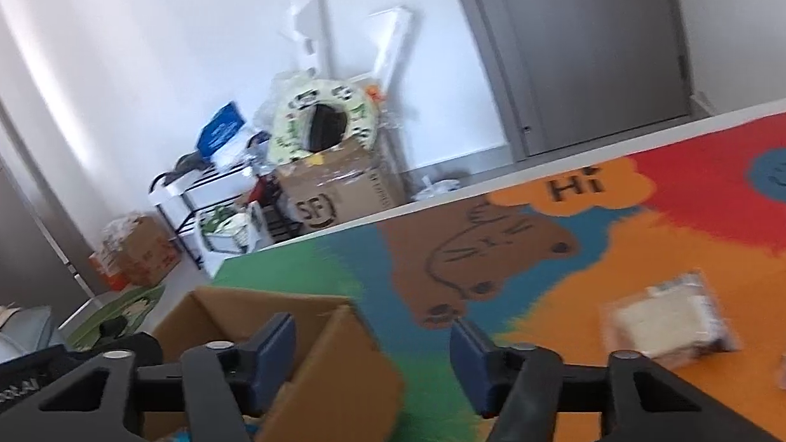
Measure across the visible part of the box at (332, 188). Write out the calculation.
Real span ~ 41.1 cm
Opposite edges: (294, 204), (391, 165)
Span in the image = sqrt((391 - 294)**2 + (204 - 165)**2) = 105 px
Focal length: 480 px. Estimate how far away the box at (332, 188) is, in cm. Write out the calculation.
Depth = focal length * real span / span in the image = 480 * 41.1 / 105 = 187.9 cm
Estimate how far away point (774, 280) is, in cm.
23.8
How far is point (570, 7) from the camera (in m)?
1.59
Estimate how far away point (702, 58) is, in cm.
142.4
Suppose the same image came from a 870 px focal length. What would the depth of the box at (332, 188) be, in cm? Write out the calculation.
Depth = focal length * real span / span in the image = 870 * 41.1 / 105 = 340.5 cm
